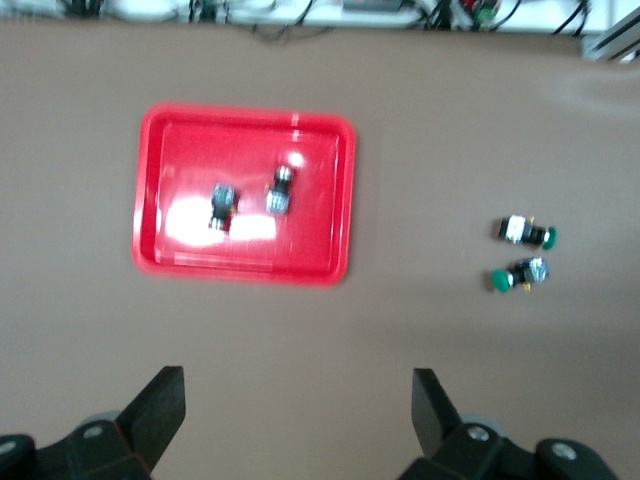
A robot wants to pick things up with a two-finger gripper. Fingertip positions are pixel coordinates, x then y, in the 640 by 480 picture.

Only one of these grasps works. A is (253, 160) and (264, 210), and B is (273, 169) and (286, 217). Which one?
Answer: B

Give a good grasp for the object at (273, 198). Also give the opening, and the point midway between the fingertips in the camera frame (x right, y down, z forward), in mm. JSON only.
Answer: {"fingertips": [[265, 189], [296, 194]], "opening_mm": 51, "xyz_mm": [-67, -83, 619]}

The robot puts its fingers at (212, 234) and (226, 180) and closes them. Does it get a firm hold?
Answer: Yes

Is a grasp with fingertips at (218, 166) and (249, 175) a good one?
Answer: No

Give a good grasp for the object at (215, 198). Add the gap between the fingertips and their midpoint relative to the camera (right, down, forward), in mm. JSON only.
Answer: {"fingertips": [[208, 205], [241, 212]], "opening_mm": 53, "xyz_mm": [-157, -56, 618]}

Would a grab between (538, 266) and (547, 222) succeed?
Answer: No

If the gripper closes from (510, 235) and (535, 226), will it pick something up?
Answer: No

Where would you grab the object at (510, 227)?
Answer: [[521, 249], [529, 214]]

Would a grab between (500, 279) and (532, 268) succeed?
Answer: No

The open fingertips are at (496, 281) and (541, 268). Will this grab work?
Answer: No

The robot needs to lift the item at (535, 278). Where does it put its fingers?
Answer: [[510, 257], [522, 290]]

